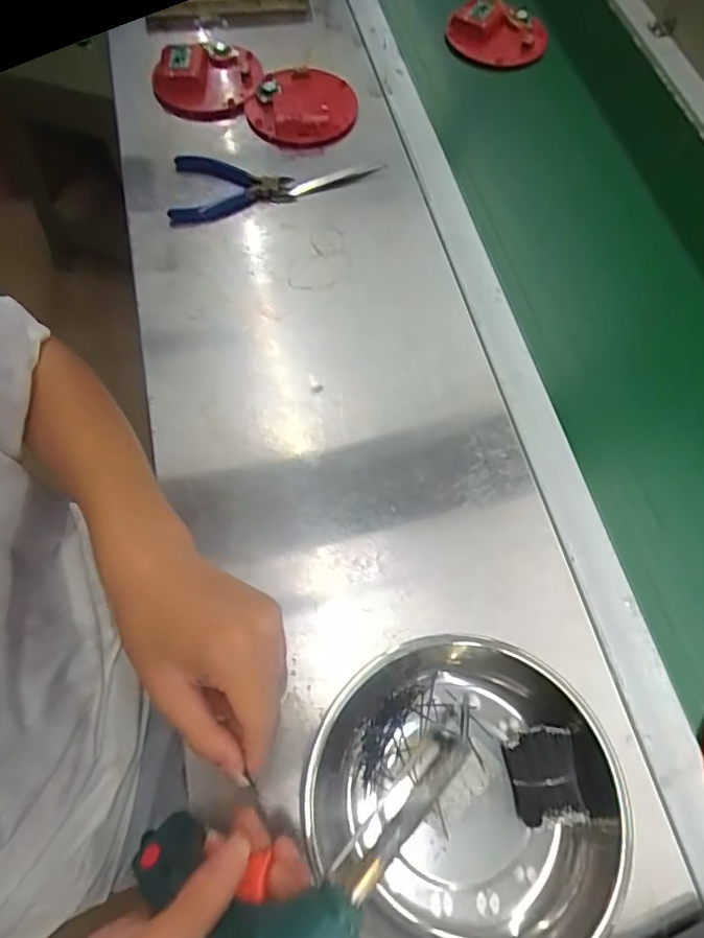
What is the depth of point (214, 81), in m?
0.649
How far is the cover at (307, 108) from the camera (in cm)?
65.8
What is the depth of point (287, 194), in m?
0.597
